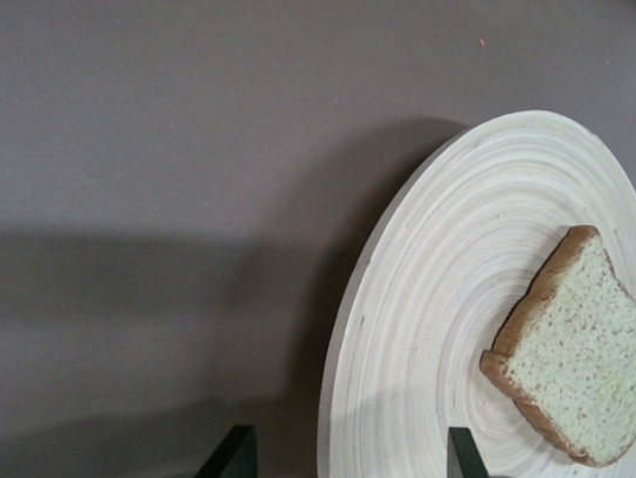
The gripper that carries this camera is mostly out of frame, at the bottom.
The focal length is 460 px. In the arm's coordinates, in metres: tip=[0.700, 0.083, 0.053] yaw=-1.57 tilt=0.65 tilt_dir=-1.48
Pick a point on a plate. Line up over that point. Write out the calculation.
Plate: at (447, 297)
Going straight down, the gripper lands at: (332, 453)
Error right in the picture ≈ 0.086 m
Error up in the picture ≈ 0.055 m
Picture right, in the arm's axes = (cos(yaw), sin(yaw)) = (cos(-1.57), sin(-1.57)) = (0.001, -1.000)
Picture up, in the arm's axes = (-sin(yaw), cos(yaw)) = (1.000, 0.001)
Move = error right × picture right + error up × picture up = 0.086 × (0.001, -1.000) + 0.055 × (1.000, 0.001) = (0.055, -0.086) m
Goal = tip + move = (0.700, 0.083) + (0.055, -0.086) = (0.755, -0.003) m
Length of the move = √(0.055² + (-0.086)²) = 0.102 m
Lined up before moving (within 0.02 m)? 0.102 ≥ 0.02, so no
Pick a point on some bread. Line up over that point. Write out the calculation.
Bread: at (584, 351)
Going straight down, the gripper lands at: (332, 453)
Error right in the picture ≈ 0.194 m
Error up in the picture ≈ 0.015 m
Picture right, in the arm's axes = (cos(yaw), sin(yaw)) = (cos(-1.57), sin(-1.57)) = (0.001, -1.000)
Picture up, in the arm's axes = (-sin(yaw), cos(yaw)) = (1.000, 0.001)
Move = error right × picture right + error up × picture up = 0.194 × (0.001, -1.000) + 0.015 × (1.000, 0.001) = (0.015, -0.194) m
Goal = tip + move = (0.700, 0.083) + (0.015, -0.194) = (0.715, -0.111) m
Length of the move = √(0.015² + (-0.194)²) = 0.195 m
Lined up before moving (within 0.02 m)? 0.195 ≥ 0.02, so no
